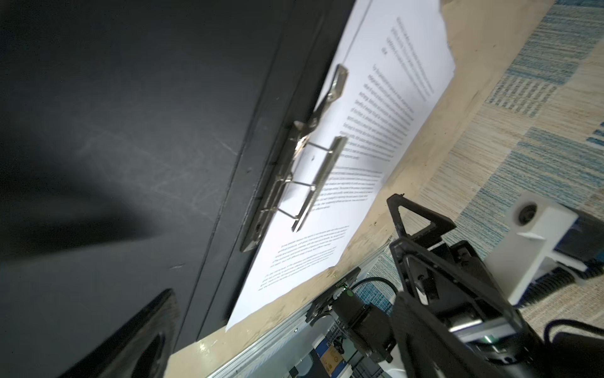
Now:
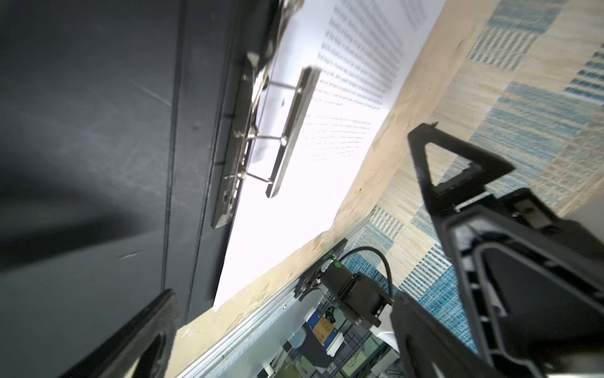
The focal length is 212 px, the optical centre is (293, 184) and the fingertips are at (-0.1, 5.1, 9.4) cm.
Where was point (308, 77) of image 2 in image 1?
[338, 144]
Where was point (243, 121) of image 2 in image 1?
[283, 168]
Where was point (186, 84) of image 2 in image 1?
[250, 141]
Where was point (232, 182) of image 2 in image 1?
[266, 215]
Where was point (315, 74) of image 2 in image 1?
[344, 141]
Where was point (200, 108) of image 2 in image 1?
[254, 157]
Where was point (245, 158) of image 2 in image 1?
[278, 196]
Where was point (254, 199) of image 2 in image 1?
[278, 227]
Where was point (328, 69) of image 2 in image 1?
[350, 133]
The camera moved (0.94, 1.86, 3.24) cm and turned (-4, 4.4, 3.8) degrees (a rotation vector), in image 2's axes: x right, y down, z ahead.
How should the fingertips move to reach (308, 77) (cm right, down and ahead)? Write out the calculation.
Match in image 1: (338, 144)
Lens distortion: small, but non-square pixels can throw off triangulation
Depth ≈ 9.3 cm
Right of the camera ≈ 0.7 cm
Down from the camera ≈ -4.4 cm
From the fingertips = (right, down, depth) - fingertips = (0.7, -4.4, 9.3) - (-0.1, 5.1, 9.4) = (0.8, -9.5, -0.1) cm
Is that point where the fingertips would close? no
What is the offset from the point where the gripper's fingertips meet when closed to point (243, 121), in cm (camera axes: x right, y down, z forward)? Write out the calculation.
Match in image 1: (283, 168)
Lens distortion: small, but non-square pixels can throw off triangulation
Depth ≈ 11.1 cm
Right of the camera ≈ -2.6 cm
Down from the camera ≈ -3.0 cm
From the fingertips = (right, down, depth) - fingertips = (-2.6, -3.0, 11.1) - (-0.1, 5.1, 9.4) = (-2.5, -8.1, 1.7) cm
Is that point where the fingertips would close? no
